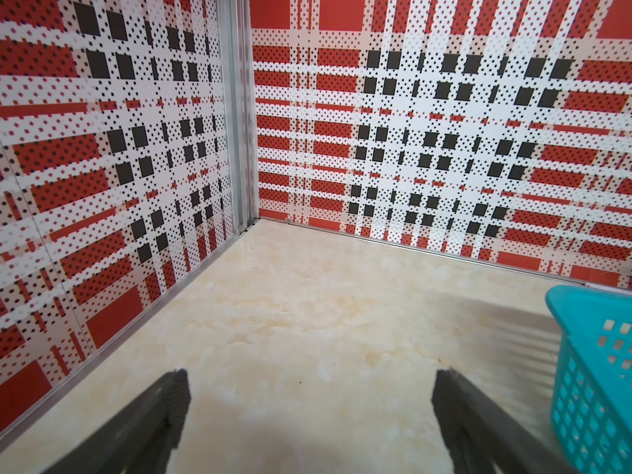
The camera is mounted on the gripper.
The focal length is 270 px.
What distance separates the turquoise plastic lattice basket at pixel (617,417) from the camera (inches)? 5.4 in
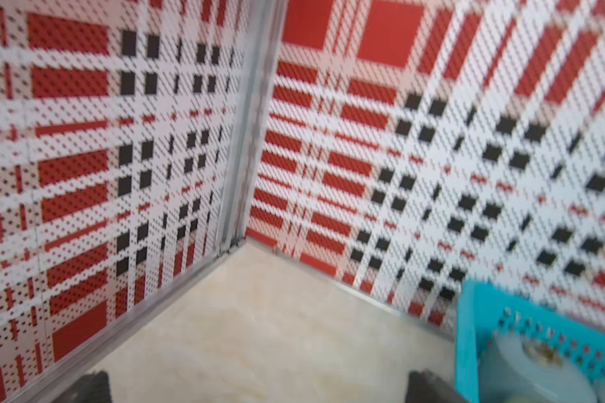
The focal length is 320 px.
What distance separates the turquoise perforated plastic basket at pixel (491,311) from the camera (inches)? 15.0 in
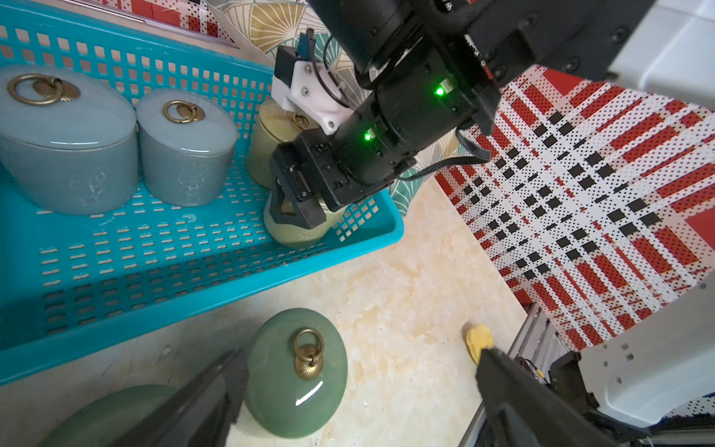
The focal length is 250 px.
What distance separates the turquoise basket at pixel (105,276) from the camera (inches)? 8.5 in
